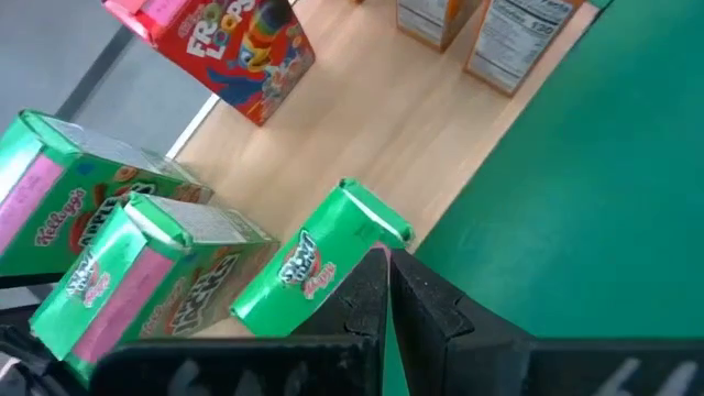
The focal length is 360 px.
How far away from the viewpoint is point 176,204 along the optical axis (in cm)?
17.1

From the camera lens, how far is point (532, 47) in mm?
189

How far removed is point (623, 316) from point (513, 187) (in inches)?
4.91

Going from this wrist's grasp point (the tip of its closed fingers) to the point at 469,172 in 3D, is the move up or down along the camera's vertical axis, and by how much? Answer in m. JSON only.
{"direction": "up", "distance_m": 0.040}

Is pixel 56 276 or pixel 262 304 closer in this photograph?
pixel 262 304

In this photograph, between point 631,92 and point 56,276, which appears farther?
point 631,92

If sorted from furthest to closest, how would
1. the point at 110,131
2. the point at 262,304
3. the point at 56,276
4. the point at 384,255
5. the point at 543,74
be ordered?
the point at 110,131
the point at 543,74
the point at 56,276
the point at 262,304
the point at 384,255

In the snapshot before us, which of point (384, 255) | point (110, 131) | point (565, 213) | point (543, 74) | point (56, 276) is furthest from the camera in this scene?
point (110, 131)

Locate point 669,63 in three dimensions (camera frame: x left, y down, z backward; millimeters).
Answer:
(-252, -111, -283)

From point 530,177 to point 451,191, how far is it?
8.2 cm

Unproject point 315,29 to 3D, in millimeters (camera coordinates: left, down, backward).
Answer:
(32, -137, -281)

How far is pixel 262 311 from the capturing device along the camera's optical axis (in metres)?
0.14

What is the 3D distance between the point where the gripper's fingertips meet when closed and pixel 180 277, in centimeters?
10.1

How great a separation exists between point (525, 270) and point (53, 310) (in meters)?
0.29

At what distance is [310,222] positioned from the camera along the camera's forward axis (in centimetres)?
14.0

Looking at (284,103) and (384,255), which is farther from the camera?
(284,103)

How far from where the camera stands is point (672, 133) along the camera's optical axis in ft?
0.91

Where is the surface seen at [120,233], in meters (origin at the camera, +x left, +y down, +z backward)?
(0.096, 0.013, -0.144)

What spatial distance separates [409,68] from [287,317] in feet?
0.68

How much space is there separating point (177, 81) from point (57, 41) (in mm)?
551

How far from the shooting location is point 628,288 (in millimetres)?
267

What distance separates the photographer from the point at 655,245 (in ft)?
0.88

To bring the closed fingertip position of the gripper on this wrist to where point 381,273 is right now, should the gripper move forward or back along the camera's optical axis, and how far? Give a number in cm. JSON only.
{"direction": "back", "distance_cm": 2.3}

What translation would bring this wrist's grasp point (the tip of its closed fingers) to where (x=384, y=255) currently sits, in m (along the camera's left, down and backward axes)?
(0.002, -0.004, 0.010)

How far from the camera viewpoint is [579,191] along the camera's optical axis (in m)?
0.28

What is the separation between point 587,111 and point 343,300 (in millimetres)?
303

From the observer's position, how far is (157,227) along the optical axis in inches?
5.78
